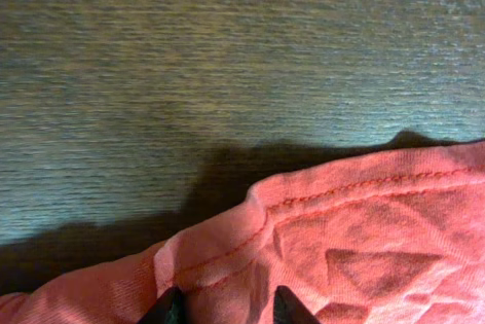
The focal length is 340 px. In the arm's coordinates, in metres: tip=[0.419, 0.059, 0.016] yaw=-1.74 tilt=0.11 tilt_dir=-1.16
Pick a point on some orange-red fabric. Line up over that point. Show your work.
Orange-red fabric: at (405, 236)
Where the gripper would land: (228, 303)
Offset right in the image ≈ 0.060 m
Offset up in the image ≈ 0.010 m
Image right, in the arm's axes = (cos(yaw), sin(yaw)) = (cos(-1.74), sin(-1.74)) = (-0.168, -0.986)
Image up, in the arm's axes = (-sin(yaw), cos(yaw)) = (0.986, -0.168)
Move = offset right * image right + offset up * image up = 0.060 * (-0.168, -0.986) + 0.010 * (0.986, -0.168) = (0.000, -0.061) m
Goal = tip + move = (0.419, 0.059) + (0.000, -0.061) = (0.419, -0.002) m
Length of the move = sqrt(0.000^2 + (-0.061)^2) = 0.061 m
Lined up already (within 0.02 m)? 0.061 >= 0.02, so no
